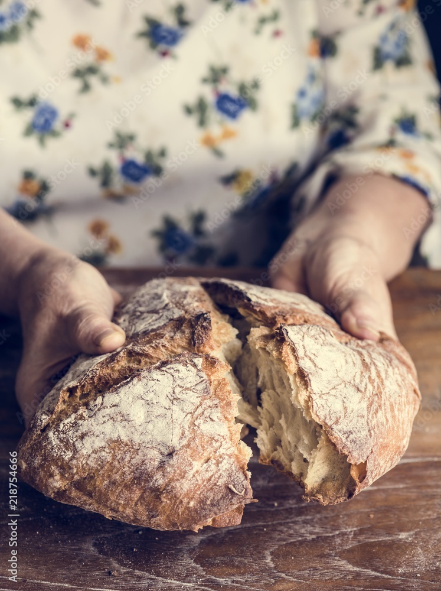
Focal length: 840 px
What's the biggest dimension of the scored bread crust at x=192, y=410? 270 mm.
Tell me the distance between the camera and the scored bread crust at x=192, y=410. 548 mm.
